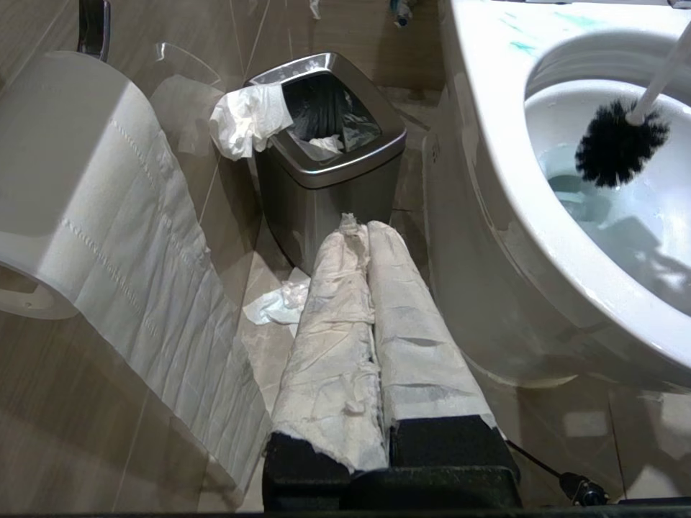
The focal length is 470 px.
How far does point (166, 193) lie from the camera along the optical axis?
0.823ft

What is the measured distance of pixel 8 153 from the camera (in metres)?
0.173

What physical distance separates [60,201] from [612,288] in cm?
39.5

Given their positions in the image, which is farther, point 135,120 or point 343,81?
point 343,81

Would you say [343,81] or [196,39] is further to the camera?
[343,81]

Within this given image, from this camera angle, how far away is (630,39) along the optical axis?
581 mm

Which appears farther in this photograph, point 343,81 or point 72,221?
point 343,81

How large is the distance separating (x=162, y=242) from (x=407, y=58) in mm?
1047

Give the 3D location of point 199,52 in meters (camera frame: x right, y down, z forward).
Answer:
(-0.175, -0.245, 0.541)

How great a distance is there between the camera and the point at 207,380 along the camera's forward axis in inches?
14.08

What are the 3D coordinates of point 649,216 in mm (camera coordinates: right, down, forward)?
(395, -56, 626)

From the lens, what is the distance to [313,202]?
0.654m

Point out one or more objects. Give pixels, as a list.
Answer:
- toilet brush (614, 147)
- bin (323, 144)

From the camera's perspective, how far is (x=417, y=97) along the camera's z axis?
1201 mm

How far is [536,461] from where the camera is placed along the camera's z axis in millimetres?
726

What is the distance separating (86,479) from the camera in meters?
0.360

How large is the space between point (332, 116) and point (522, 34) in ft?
1.023

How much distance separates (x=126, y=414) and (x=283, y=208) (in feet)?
1.298
